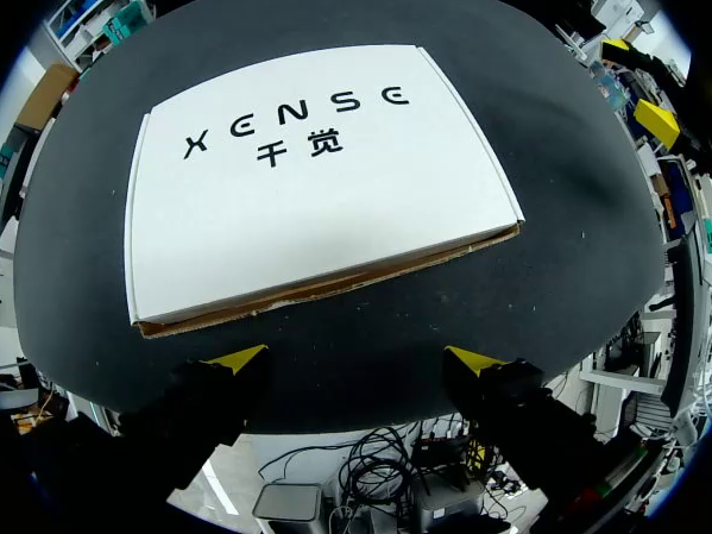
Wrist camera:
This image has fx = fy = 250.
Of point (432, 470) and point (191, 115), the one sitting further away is point (432, 470).
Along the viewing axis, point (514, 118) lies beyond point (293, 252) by 7 cm.
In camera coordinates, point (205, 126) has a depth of 10 cm.
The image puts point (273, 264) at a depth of 9 cm.
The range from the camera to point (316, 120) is 10 cm.
